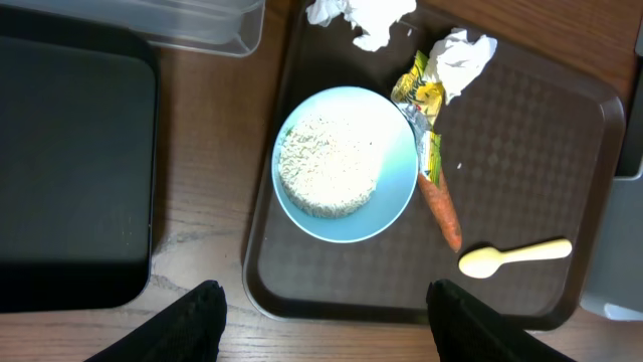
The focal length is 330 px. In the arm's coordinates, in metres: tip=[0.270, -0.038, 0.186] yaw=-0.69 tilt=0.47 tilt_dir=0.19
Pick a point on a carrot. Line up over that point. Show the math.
Carrot: at (443, 204)
Going straight down, the gripper lands at: (251, 200)
Error right in the image ~ 0.176 m
Error up in the image ~ -0.006 m
Image right, in the arm's axes = (cos(yaw), sin(yaw)) = (cos(-0.69), sin(-0.69)) = (0.771, -0.637)
Image up, in the arm's axes = (-sin(yaw), cos(yaw)) = (0.637, 0.771)
Move = error right * image right + error up * image up = 0.176 * (0.771, -0.637) + (-0.006) * (0.637, 0.771) = (0.132, -0.117) m
New position = tip + move = (0.270, -0.038) + (0.132, -0.117) = (0.402, -0.155) m
Length of the move = sqrt(0.132**2 + (-0.117)**2) = 0.176 m
Lined up before the move (within 0.02 m)? 0.176 >= 0.02, so no
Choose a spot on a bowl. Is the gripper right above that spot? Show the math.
Bowl: at (354, 102)
Going straight down, the gripper lands at: (251, 200)
Error right in the image ~ 0.077 m
Error up in the image ~ 0.082 m
Image right, in the arm's axes = (cos(yaw), sin(yaw)) = (cos(-0.69), sin(-0.69)) = (0.771, -0.637)
Image up, in the arm's axes = (-sin(yaw), cos(yaw)) = (0.637, 0.771)
Move = error right * image right + error up * image up = 0.077 * (0.771, -0.637) + 0.082 * (0.637, 0.771) = (0.112, 0.014) m
New position = tip + move = (0.270, -0.038) + (0.112, 0.014) = (0.382, -0.024) m
Length of the move = sqrt(0.112**2 + 0.014**2) = 0.113 m
Lined up (within 0.02 m)? 0.113 >= 0.02, so no
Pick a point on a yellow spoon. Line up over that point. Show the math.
Yellow spoon: at (480, 261)
Going straight down, the gripper lands at: (251, 200)
Error right in the image ~ 0.238 m
Error up in the image ~ -0.073 m
Image right, in the arm's axes = (cos(yaw), sin(yaw)) = (cos(-0.69), sin(-0.69)) = (0.771, -0.637)
Image up, in the arm's axes = (-sin(yaw), cos(yaw)) = (0.637, 0.771)
Move = error right * image right + error up * image up = 0.238 * (0.771, -0.637) + (-0.073) * (0.637, 0.771) = (0.137, -0.208) m
New position = tip + move = (0.270, -0.038) + (0.137, -0.208) = (0.407, -0.246) m
Length of the move = sqrt(0.137**2 + (-0.208)**2) = 0.249 m
Lined up before the move (within 0.02 m)? 0.249 >= 0.02, so no
